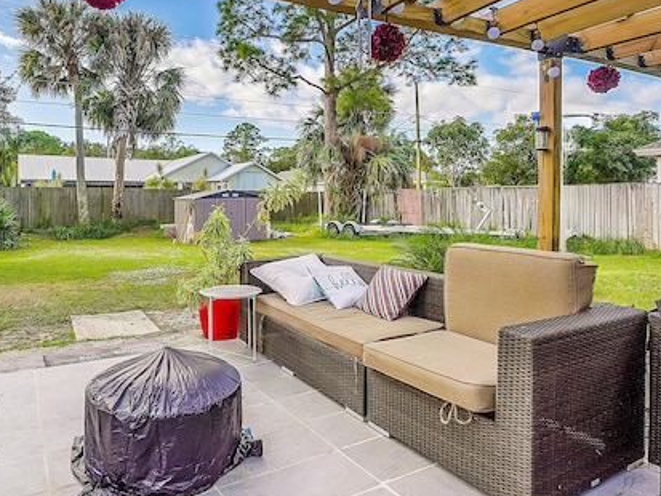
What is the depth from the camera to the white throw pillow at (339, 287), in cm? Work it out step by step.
Opposite edges: (316, 284), (367, 284)
Actual size parallel to the image plane ~ 34.5 cm
Size in the image = 367 - 316 = 51 px
Focal length ~ 480 px
Distance = focal length * actual size / size in the image = 480 * 34.5 / 51 = 324.7 cm
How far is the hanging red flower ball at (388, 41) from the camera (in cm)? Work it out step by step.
Opposite edges: (386, 23), (386, 64)
Actual size parallel to the image plane ~ 23.9 cm
Size in the image = 64 - 23 = 41 px
Distance = focal length * actual size / size in the image = 480 * 23.9 / 41 = 279.8 cm
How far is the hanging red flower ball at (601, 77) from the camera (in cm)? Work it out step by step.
Opposite edges: (586, 79), (620, 79)
Actual size parallel to the image plane ~ 27.0 cm
Size in the image = 620 - 586 = 34 px
Distance = focal length * actual size / size in the image = 480 * 27.0 / 34 = 381.2 cm
